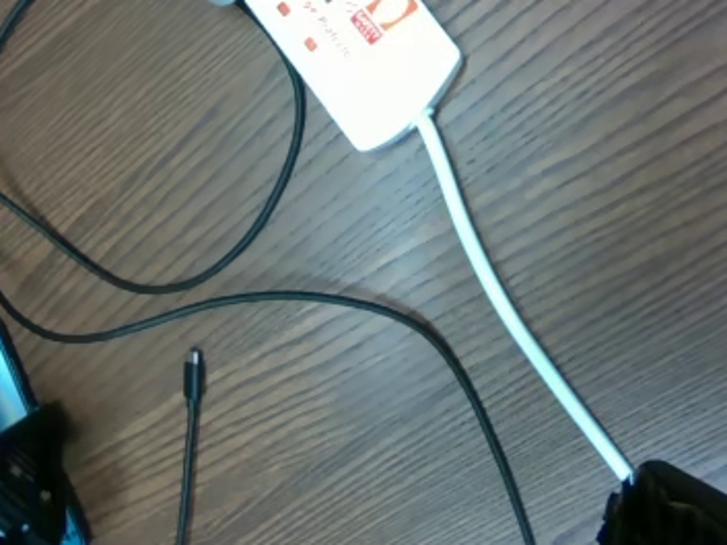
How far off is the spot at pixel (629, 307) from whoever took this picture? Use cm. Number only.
32.7
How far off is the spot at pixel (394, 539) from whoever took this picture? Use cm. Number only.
36.8
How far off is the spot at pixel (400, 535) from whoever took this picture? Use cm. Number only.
36.7
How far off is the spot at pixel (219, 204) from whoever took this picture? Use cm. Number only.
36.2
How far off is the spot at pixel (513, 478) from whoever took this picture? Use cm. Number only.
34.9
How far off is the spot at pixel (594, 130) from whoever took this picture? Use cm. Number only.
31.9
